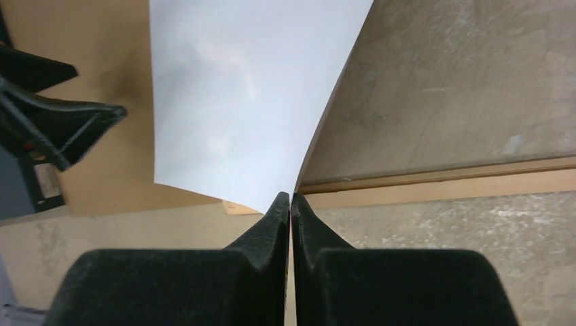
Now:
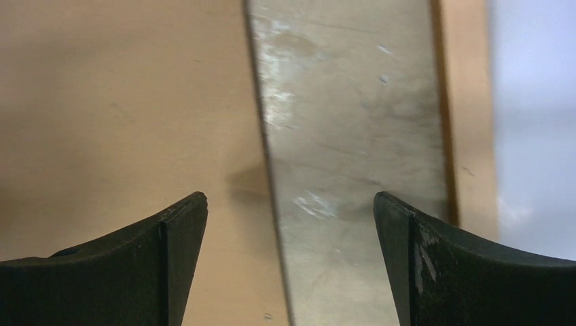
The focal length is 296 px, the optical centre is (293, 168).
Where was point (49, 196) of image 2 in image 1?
[90, 73]
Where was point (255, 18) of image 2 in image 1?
out of view
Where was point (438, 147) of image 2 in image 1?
out of view
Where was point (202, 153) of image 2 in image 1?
[153, 20]
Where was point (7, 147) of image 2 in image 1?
[71, 49]
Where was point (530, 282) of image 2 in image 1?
on the gripper
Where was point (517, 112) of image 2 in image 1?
out of view
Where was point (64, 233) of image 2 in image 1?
[97, 95]
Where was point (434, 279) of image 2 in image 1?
on the gripper
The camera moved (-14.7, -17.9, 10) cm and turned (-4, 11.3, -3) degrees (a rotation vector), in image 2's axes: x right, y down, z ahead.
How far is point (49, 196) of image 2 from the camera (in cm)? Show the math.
Match in image 1: (90, 73)
Lens distortion: small
With the camera's turn undone = (90, 73) rotated by (4, -11.3, 3) degrees = (-12, 15)
Disparity in y = 15 − 196 = -181 px
Pixels from centre = 15 − 168 = -153 px
Depth = (focal length × move down − pixels from centre × move ahead) / disparity = (296 × (-17.9) − (-153) × 10) / (-181) = (-5298.4 − (-1530)) / (-181) = -3768.4 / (-181) = 20.8 cm
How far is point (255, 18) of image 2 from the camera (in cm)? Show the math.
Match in image 1: out of view, so can't triangulate
Depth ≈ 14.2 cm
